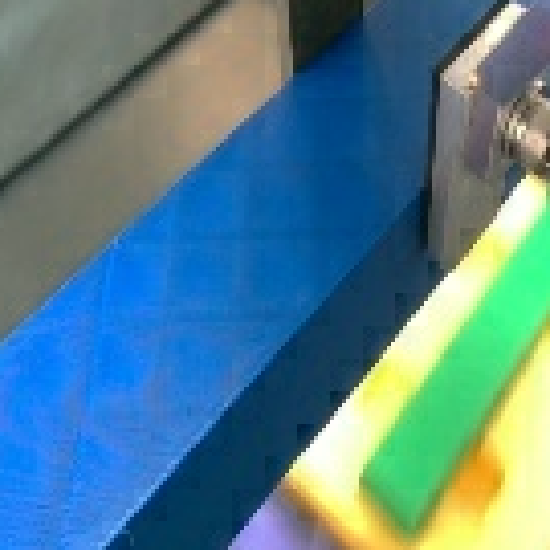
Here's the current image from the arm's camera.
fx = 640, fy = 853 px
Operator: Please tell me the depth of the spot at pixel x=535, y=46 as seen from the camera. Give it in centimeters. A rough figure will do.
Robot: Around 10 cm
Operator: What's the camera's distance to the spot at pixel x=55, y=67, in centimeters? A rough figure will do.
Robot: Around 57 cm
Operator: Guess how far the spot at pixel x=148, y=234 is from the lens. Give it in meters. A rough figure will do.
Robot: Around 0.12 m
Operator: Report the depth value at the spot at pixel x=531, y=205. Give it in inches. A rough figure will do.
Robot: Around 17 in
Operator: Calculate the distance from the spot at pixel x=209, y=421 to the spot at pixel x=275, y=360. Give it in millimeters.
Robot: Around 14 mm
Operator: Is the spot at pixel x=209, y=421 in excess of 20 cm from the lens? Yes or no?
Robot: No
